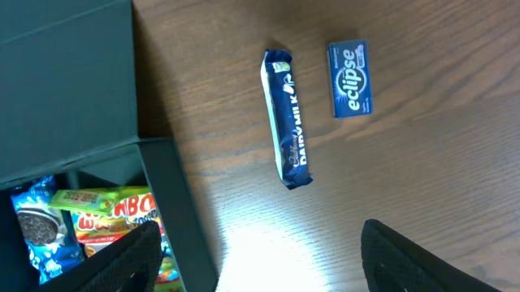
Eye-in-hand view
Which way should a virtual pan shift the view, left or right, so that the box located at x=347, y=53 drifts toward the centre?
Answer:
Right
In the camera's view, would moving the gripper a little to the right bring it sideways nearer to the blue Oreo packet located at x=54, y=248?
Answer:
No
A bar sliding in from the left side of the image would reach which one last, the Cadbury packet located at x=275, y=72 or the blue Oreo packet located at x=54, y=248?
Answer:
The Cadbury packet
Which side edge of the image, left or right, would the box located at x=347, y=53 reach if pushed sideways along the longest route out?
Answer:
Left
